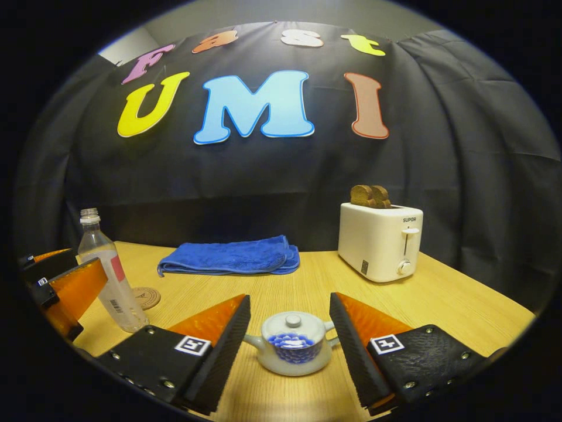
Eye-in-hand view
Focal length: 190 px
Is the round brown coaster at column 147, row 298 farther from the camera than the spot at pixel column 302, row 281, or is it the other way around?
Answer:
spot at pixel column 302, row 281
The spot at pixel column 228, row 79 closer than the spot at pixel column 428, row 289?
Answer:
No.
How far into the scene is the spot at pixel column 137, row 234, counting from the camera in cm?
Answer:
50.6
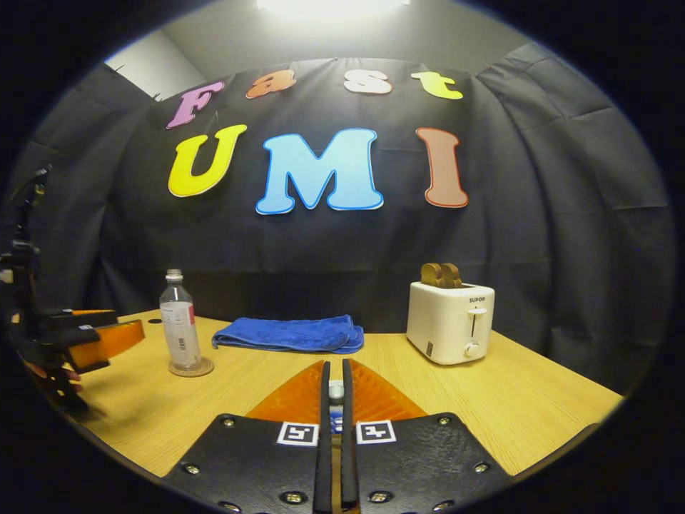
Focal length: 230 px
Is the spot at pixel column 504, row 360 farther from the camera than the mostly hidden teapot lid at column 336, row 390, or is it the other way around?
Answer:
spot at pixel column 504, row 360
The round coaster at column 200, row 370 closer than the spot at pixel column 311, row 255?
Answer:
Yes.
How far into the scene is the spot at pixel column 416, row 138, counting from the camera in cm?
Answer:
57.2
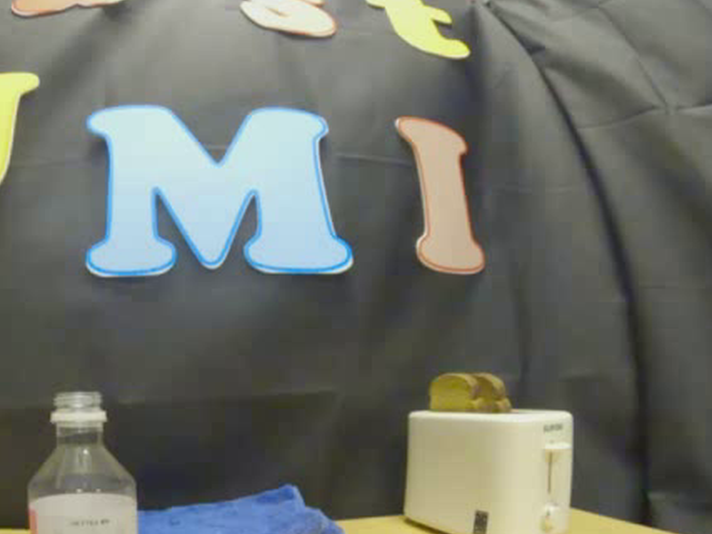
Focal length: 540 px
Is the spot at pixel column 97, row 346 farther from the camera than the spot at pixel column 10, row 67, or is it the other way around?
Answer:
spot at pixel column 10, row 67
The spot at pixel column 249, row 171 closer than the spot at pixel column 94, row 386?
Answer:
No.
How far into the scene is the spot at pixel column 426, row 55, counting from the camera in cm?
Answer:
119.0
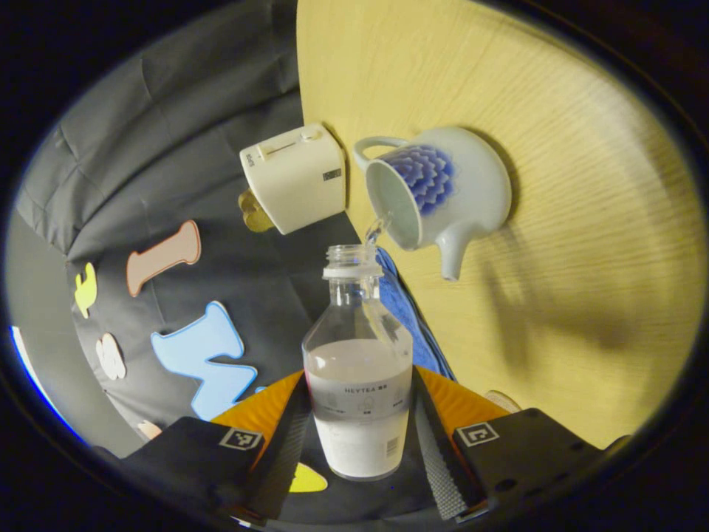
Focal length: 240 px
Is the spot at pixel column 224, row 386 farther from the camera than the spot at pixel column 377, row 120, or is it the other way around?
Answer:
spot at pixel column 224, row 386
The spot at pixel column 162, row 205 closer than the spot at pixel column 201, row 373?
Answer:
No.
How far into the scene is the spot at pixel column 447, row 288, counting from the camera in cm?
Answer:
27.6
